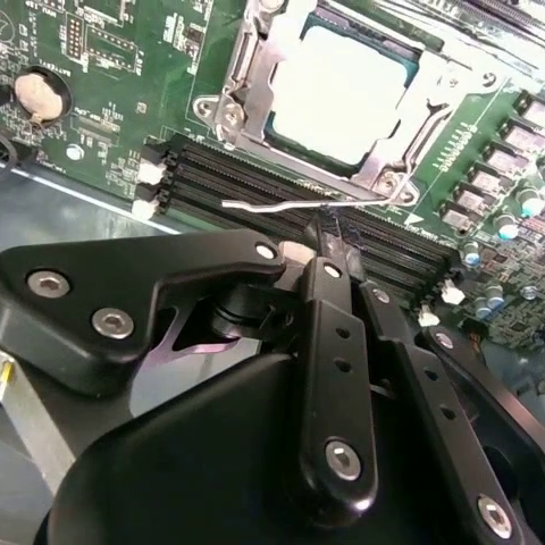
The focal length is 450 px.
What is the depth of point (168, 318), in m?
0.10
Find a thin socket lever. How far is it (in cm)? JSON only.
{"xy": [274, 207], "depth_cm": 20.7}
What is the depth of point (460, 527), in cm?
6.2
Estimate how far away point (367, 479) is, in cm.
6.2
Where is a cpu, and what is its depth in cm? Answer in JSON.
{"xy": [335, 92], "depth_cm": 16.4}
